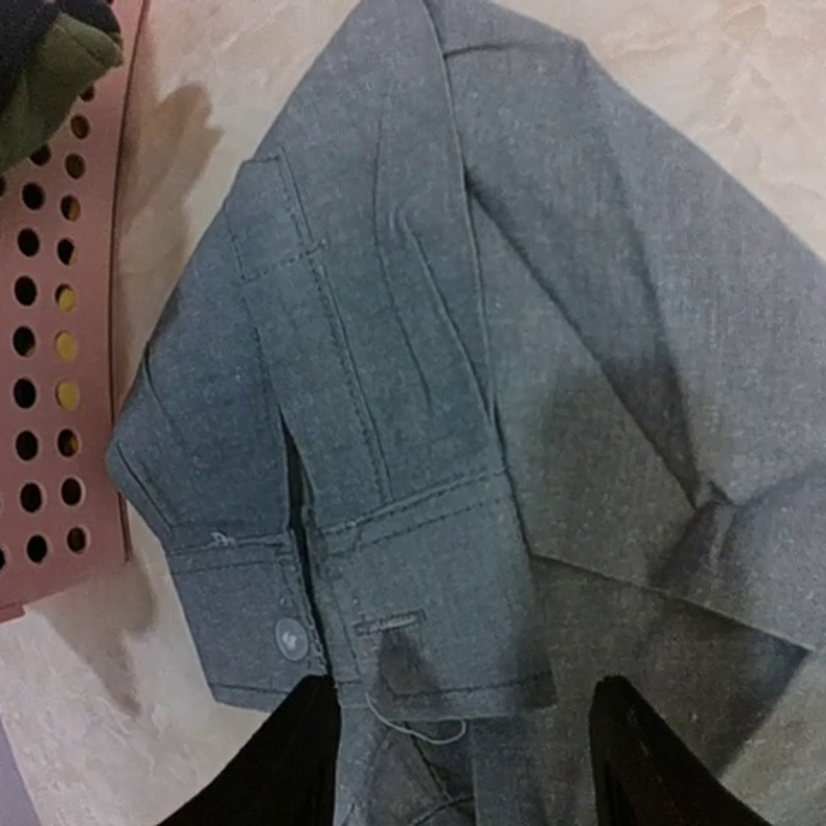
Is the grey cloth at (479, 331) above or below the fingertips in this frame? In the frame, the grey cloth at (479, 331) is above the fingertips.
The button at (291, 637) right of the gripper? no
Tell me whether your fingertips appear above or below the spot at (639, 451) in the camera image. In the camera image, the fingertips are below the spot at (639, 451).
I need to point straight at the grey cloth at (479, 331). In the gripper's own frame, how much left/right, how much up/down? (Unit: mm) Shift 3 millimeters to the right and 49 millimeters up.
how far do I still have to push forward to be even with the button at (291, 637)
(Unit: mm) About 37 millimeters along the axis.
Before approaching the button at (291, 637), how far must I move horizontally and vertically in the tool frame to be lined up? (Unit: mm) In the end effector's frame, pointing the fingers straight at the button at (291, 637) calls for a shift of 44 millimeters to the left and 24 millimeters down.
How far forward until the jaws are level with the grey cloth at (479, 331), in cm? 5.6 centimeters.
